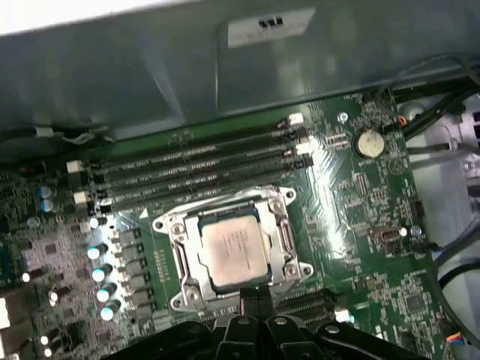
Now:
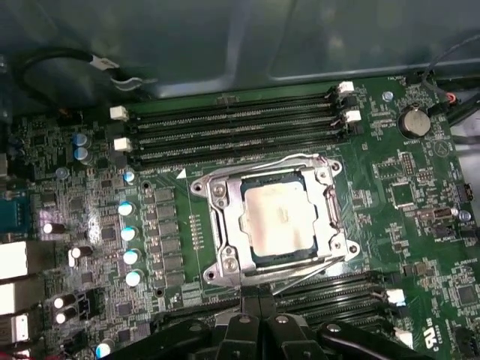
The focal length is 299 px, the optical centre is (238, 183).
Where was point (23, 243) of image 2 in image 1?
[3, 299]
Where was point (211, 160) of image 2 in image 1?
[170, 198]
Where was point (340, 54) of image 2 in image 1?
[286, 90]
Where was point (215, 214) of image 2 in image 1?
[177, 250]
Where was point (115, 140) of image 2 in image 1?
[75, 194]
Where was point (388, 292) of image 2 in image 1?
[336, 312]
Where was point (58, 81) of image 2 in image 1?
[11, 148]
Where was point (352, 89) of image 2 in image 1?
[301, 121]
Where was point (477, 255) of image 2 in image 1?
[426, 266]
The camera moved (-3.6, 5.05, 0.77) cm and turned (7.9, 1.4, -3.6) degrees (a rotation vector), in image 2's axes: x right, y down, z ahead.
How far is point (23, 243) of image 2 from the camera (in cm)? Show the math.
Same point in image 1: (3, 299)
Lens distortion: small
Corrected for the turn = (3, 299) rotated by (-7.9, -1.4, 3.6) degrees = (-34, 335)
Parallax in y = 335 − 243 = 92 px
Pixels from centre = 335 − 183 = 152 px
Depth = (focal length × move down − pixels from centre × move ahead) / parallax = (299 × 5.05 − 152 × 0.77) / 92 = (1509.95 − 117.04) / 92 = 1392.91 / 92 = 15.1 cm
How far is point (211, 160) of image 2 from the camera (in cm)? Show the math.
Same point in image 1: (170, 198)
Lens distortion: small
Corrected for the turn = (170, 198) rotated by (-7.9, -1.4, 3.6) degrees = (159, 235)
Parallax in y = 235 − 160 = 75 px
Pixels from centre = 235 − 183 = 52 px
Depth = (focal length × move down − pixels from centre × move ahead) / parallax = (299 × 5.05 − 52 × 0.77) / 75 = (1509.95 − 40.04) / 75 = 1469.91 / 75 = 19.6 cm
